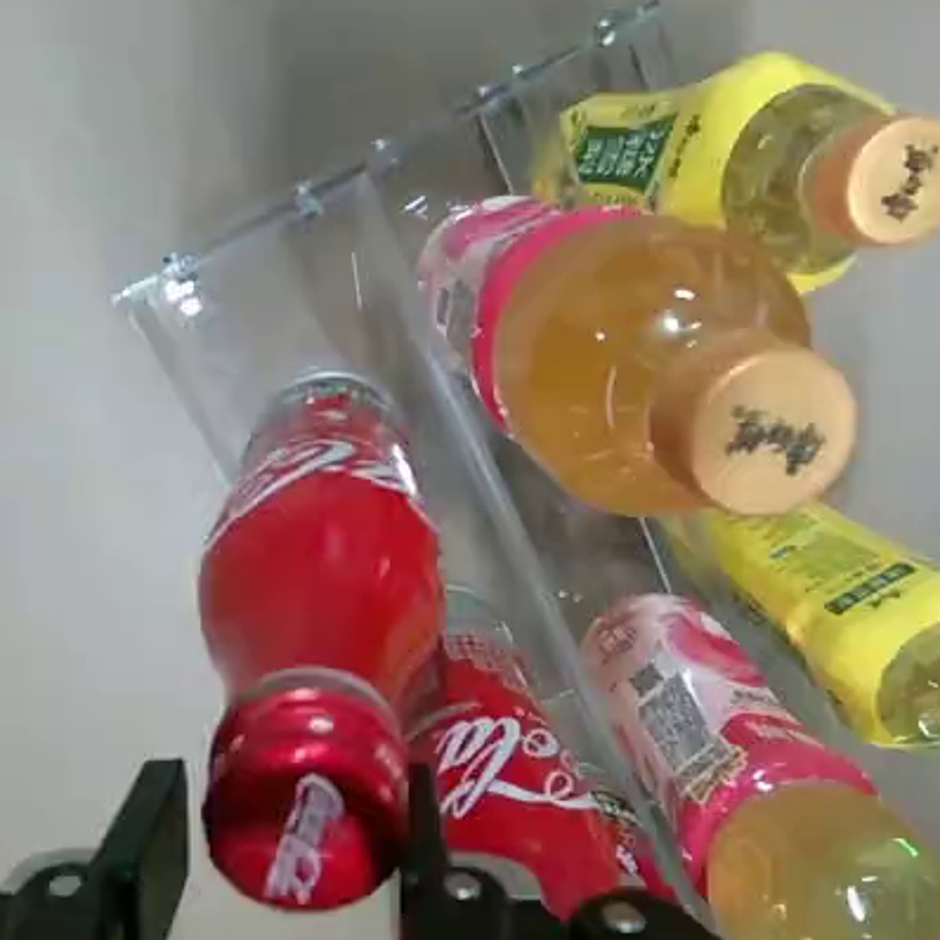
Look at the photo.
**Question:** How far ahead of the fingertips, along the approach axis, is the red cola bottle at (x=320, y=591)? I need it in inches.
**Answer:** 0.6

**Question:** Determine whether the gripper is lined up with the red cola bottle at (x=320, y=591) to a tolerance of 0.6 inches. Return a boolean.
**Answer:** False

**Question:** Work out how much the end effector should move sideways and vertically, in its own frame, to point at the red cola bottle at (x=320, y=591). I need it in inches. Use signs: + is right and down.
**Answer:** (0.2, -1.4)

